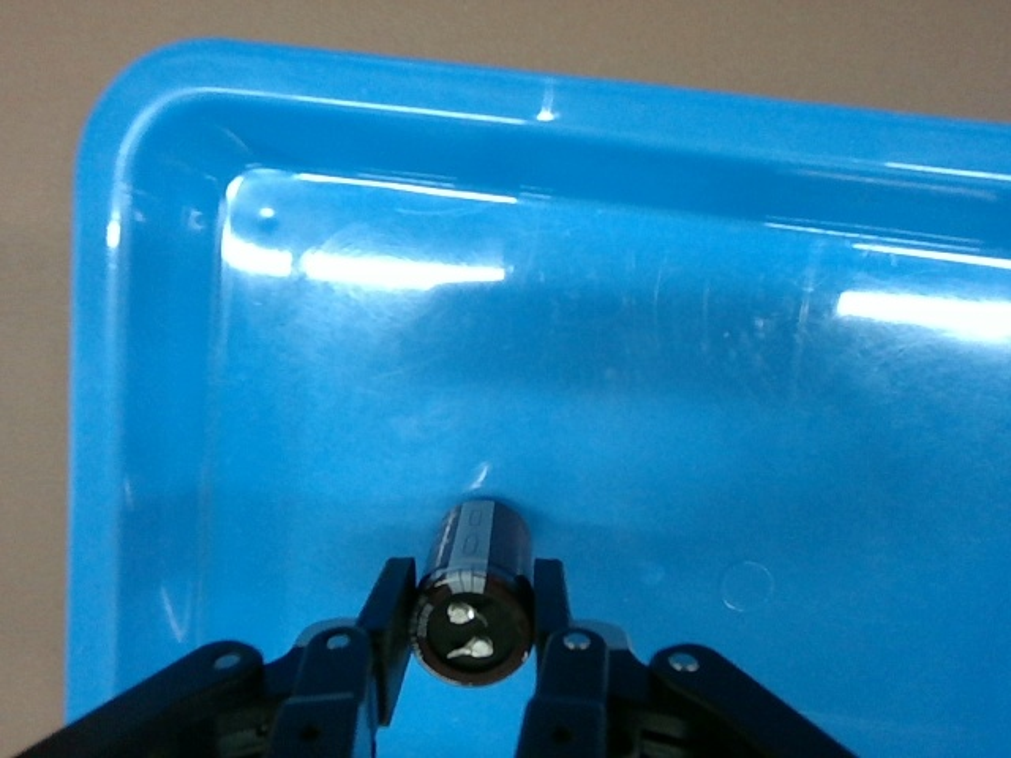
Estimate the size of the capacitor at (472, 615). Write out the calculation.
True size ≈ 5.0 cm
Edge pixels: (472, 501), (472, 684)
Size in the image = 684 - 501 = 183 px
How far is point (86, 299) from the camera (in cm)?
15.4
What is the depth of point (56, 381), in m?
0.192
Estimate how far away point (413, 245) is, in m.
0.179
